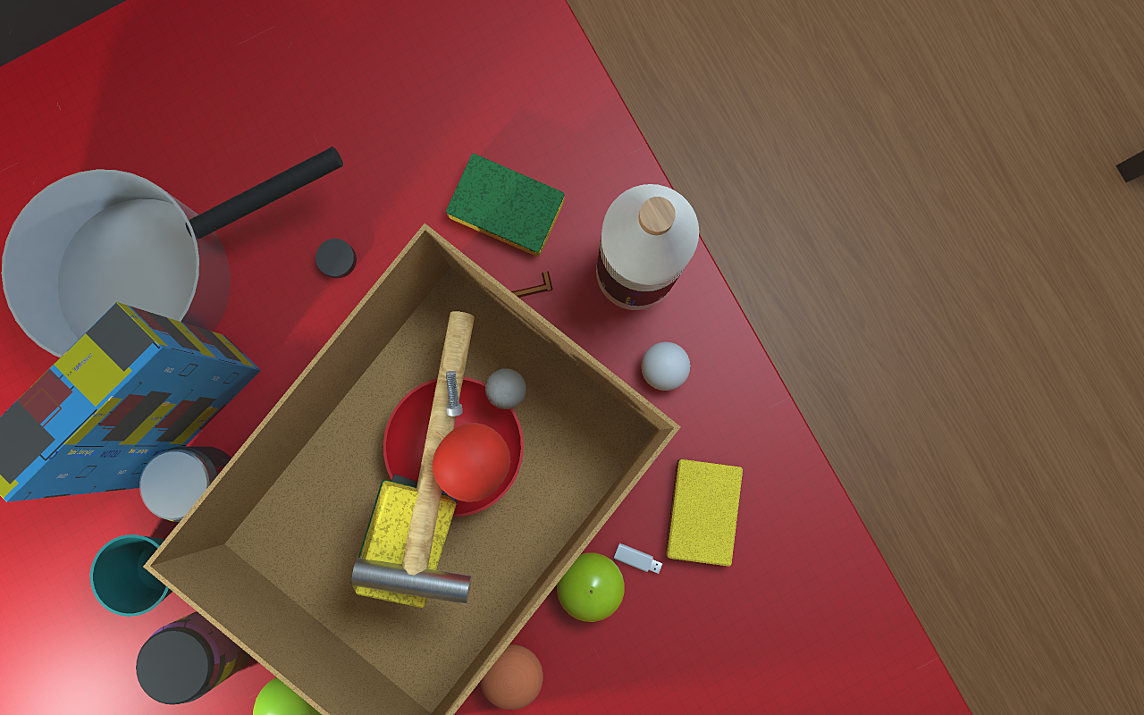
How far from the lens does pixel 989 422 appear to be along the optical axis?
6.495 ft

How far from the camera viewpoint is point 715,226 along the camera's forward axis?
2.005 m

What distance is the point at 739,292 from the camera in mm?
1996

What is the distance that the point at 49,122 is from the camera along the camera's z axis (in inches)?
49.41

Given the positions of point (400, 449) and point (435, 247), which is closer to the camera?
point (435, 247)

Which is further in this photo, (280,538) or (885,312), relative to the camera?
(885,312)

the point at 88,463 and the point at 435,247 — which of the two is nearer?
the point at 88,463

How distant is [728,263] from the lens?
2000 millimetres

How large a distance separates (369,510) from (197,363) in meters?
0.274

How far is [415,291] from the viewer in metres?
1.171

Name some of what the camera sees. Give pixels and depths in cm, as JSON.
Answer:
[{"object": "ball", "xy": [505, 389], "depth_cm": 114.5}, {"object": "sponge", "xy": [703, 512], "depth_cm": 119.8}]

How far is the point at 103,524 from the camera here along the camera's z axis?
1221 mm

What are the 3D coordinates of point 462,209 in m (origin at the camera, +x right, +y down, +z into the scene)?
(-0.119, -0.161, 1.216)

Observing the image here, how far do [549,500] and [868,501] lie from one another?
93.2 centimetres

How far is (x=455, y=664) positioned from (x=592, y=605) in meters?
0.175

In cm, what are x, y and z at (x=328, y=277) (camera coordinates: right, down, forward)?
(-27.2, -8.9, 124.2)

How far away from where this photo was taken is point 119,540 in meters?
1.134

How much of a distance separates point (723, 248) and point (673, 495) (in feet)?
2.869
